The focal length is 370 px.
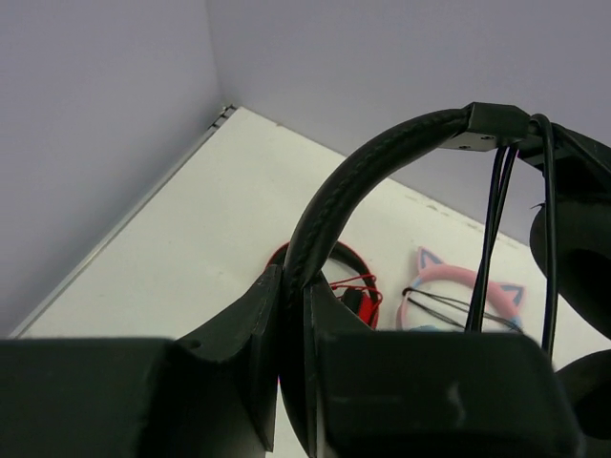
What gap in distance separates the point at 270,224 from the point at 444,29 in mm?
367

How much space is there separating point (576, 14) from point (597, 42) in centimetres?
3.6

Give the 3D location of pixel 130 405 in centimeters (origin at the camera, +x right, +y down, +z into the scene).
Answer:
(-1.5, 1.4, 3.1)

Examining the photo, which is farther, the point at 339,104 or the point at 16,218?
the point at 339,104

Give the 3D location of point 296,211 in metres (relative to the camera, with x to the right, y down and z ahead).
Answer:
(-0.020, -0.038, 0.633)

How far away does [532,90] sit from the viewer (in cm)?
43.9

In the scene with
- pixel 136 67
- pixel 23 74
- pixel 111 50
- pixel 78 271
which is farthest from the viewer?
pixel 78 271

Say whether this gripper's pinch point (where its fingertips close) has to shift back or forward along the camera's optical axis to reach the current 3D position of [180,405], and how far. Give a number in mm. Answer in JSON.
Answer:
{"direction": "back", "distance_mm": 108}

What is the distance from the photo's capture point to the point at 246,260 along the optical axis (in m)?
0.585

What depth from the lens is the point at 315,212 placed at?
0.120 metres

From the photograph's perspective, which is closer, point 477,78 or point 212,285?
point 477,78

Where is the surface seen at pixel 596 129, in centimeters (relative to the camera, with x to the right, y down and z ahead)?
(33.8, -12.2, 43.2)

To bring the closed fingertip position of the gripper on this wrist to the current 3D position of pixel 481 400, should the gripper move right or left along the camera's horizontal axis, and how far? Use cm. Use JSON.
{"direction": "right", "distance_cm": 2.0}

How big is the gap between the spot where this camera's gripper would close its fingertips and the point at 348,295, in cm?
34.8

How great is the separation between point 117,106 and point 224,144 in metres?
0.204

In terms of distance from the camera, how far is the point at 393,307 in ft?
1.845

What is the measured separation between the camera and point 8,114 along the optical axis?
397 millimetres

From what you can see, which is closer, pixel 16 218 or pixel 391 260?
pixel 16 218

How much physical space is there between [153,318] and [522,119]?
0.523 meters

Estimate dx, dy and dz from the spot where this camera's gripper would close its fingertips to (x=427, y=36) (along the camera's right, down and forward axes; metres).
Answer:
(0.153, -0.261, 0.308)

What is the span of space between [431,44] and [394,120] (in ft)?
0.433

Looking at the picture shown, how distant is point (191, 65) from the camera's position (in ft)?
2.063

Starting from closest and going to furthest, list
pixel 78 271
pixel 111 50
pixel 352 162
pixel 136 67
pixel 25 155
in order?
pixel 352 162 → pixel 25 155 → pixel 111 50 → pixel 136 67 → pixel 78 271

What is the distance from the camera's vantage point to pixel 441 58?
468 mm

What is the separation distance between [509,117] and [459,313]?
18.78 inches

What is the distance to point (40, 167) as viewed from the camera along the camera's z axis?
1.501 ft

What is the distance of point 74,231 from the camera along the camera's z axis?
552 millimetres
